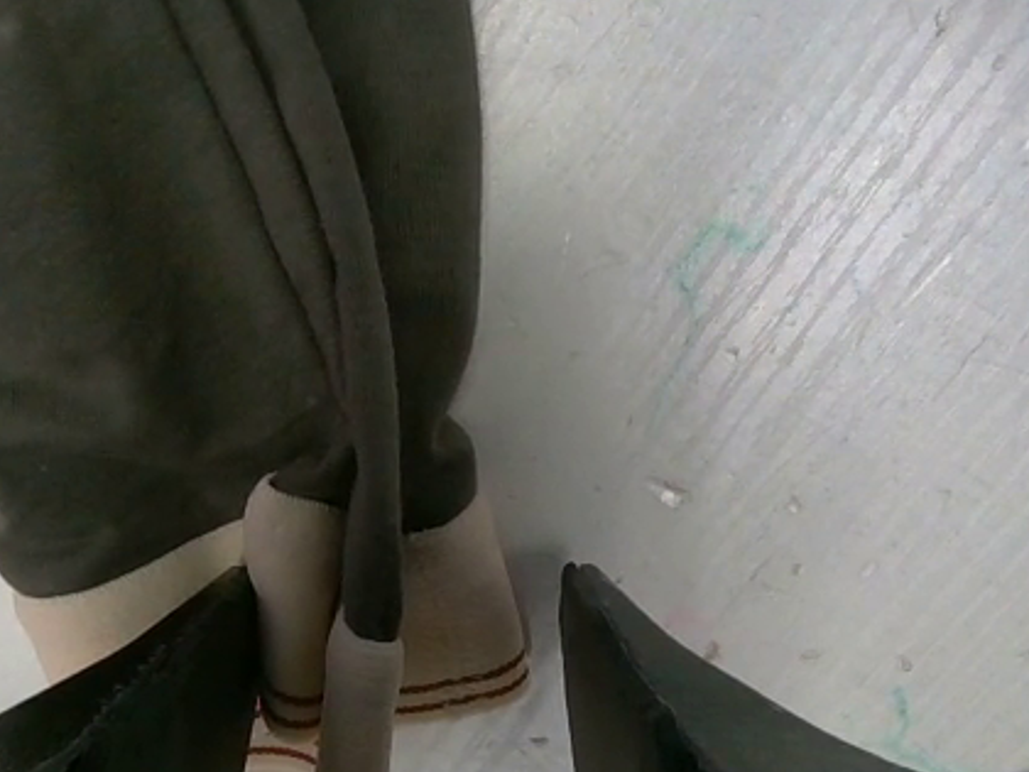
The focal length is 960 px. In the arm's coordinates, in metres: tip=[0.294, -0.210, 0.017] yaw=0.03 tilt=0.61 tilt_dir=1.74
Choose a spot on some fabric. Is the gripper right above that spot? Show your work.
Fabric: pixel (140, 72)
Where the gripper would land: (416, 579)
Gap right in the image ≈ -0.039 m
Gap up in the image ≈ 0.074 m
Image right, in the arm's axes = (cos(yaw), sin(yaw)) = (cos(0.03), sin(0.03)) = (1.000, 0.030)
Image up, in the arm's axes = (-sin(yaw), cos(yaw)) = (-0.030, 1.000)
Move = gap right × image right + gap up × image up = -0.039 × (1.000, 0.030) + 0.074 × (-0.030, 1.000) = (-0.041, 0.073) m
New position = tip + move = (0.294, -0.210) + (-0.041, 0.073) = (0.253, -0.137) m
Distance to move = √((-0.041)² + 0.073²) = 0.084 m
Lined up (within 0.02 m)? 0.084 ≥ 0.02, so no
